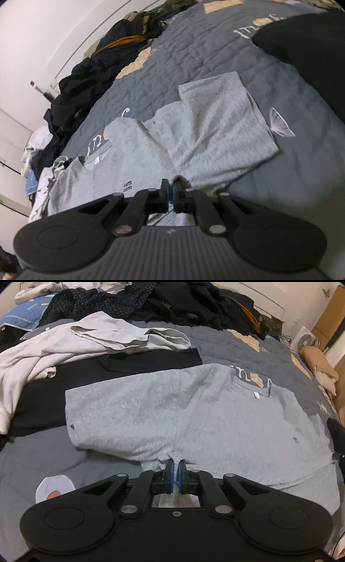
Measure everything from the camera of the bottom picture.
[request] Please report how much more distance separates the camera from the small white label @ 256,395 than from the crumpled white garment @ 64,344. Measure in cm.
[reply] 13.9 centimeters
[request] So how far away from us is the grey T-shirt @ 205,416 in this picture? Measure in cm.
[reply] 27.7 centimeters
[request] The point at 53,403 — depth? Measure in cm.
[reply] 20.4 centimeters
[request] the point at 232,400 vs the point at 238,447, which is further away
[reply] The point at 232,400
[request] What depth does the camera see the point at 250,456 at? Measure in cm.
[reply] 26.6 centimeters
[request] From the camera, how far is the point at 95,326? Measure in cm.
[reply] 29.1 centimeters
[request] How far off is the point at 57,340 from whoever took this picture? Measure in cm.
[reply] 24.7 centimeters
